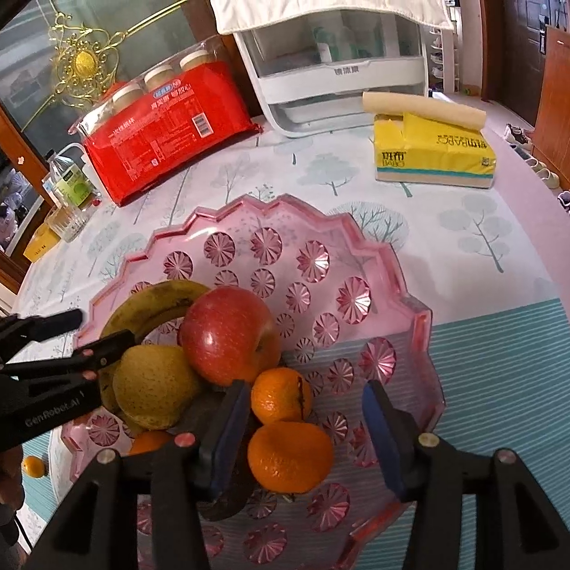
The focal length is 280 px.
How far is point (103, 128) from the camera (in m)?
0.30
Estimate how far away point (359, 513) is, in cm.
10.2
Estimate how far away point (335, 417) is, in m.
0.16
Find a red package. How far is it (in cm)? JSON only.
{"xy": [196, 109], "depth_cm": 33.6}
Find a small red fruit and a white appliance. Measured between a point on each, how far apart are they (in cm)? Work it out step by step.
Small red fruit: at (227, 333), depth ~ 15.6 cm
White appliance: at (310, 74), depth ~ 25.8 cm
Gap in the image plane ~ 32.0 cm
Depth gap = 25.8 - 15.6 = 10.2 cm
Distance = sqrt(gap in the image plane**2 + depth gap**2) = sqrt(32.0**2 + 10.2**2) = 33.6 cm
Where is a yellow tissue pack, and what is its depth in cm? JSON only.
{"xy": [417, 149], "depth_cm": 22.7}
